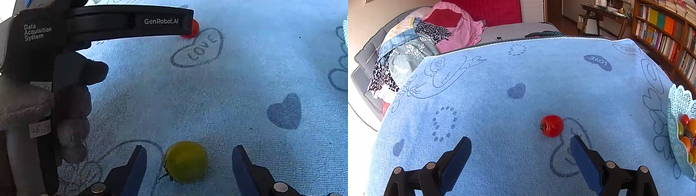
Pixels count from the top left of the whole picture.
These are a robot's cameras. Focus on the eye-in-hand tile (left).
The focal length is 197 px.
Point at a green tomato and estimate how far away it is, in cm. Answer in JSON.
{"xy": [186, 161], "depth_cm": 12.2}
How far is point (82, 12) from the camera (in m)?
0.08
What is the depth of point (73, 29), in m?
0.08
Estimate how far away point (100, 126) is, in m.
0.19
